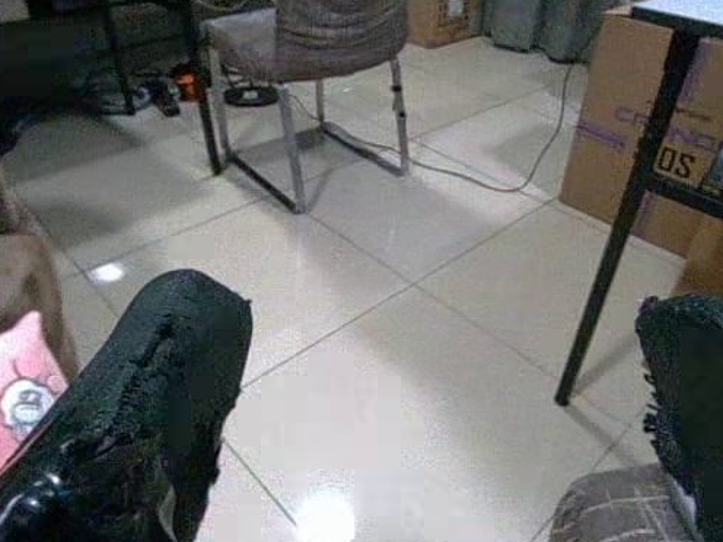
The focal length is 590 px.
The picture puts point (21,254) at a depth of 90 centimetres.
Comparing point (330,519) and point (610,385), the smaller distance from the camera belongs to point (330,519).
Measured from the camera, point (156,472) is 7 centimetres away.
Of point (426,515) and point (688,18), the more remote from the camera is point (426,515).
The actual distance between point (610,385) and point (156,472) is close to 114 centimetres.
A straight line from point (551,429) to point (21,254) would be 89 centimetres long.
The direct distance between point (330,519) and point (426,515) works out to 15 centimetres.
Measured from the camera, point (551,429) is 101 centimetres away.
